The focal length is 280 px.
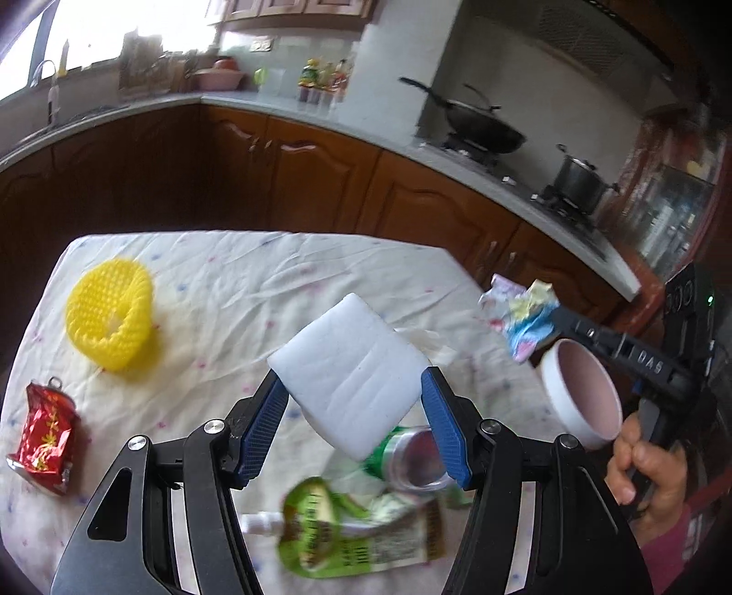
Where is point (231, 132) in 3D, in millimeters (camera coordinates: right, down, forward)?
(-502, -696, 940)

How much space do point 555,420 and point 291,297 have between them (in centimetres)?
38.3

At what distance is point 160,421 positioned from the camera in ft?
0.588

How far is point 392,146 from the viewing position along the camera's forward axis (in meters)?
0.732

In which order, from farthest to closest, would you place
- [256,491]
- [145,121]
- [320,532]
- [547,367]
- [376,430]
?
[145,121] → [547,367] → [256,491] → [320,532] → [376,430]

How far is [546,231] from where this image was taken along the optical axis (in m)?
0.638

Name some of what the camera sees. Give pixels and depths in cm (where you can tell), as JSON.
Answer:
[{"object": "wok", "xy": [481, 124], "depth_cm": 73.4}, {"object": "crushed red can", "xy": [44, 440]}, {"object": "green pouch", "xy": [348, 531], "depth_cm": 14.2}, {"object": "white dotted cloth", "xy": [256, 275], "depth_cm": 33.4}, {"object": "yellow foam net", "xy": [110, 318]}, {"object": "green can", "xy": [412, 462], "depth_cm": 14.8}]

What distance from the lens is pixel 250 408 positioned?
83 millimetres

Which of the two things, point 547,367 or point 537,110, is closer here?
point 547,367

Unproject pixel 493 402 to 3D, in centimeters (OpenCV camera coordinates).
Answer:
(16.5, 11.8, 28.6)

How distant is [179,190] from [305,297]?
120.2 centimetres

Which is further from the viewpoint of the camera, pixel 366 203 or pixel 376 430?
pixel 366 203

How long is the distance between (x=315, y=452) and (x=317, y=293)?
19.0 centimetres

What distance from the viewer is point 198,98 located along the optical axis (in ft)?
2.915

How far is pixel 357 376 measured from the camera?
10.7 centimetres

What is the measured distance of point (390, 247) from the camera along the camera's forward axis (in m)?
0.450

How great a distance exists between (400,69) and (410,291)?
3.223 feet

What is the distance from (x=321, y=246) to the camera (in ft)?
1.345
